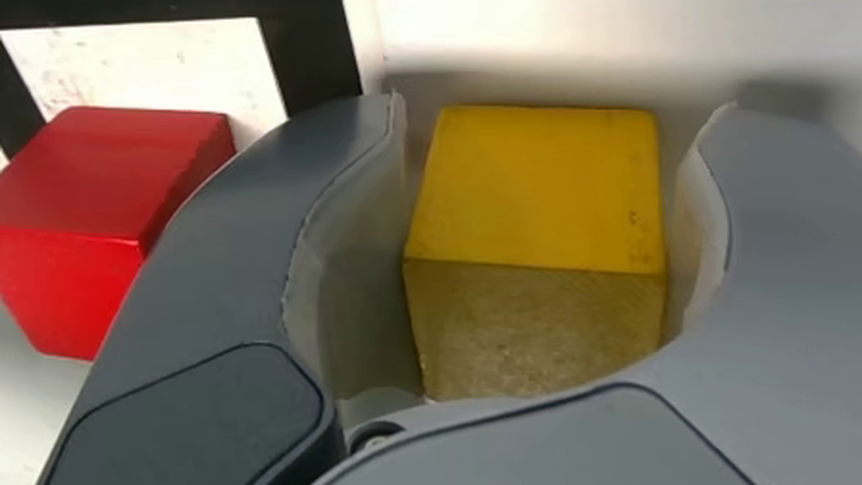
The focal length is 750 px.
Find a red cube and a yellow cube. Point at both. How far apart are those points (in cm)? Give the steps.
Red cube: pixel (97, 212), depth: about 13.9 cm
Yellow cube: pixel (535, 193), depth: about 12.2 cm
Difference across the image: about 7.8 cm
Depth difference = 13.9 - 12.2 = 1.7 cm
Straight-line distance = sqrt(difference across the image^2 + depth difference^2) = sqrt(7.8^2 + 1.7^2) = 8.0 cm
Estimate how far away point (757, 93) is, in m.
0.132
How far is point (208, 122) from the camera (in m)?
0.159
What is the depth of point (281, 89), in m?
0.154
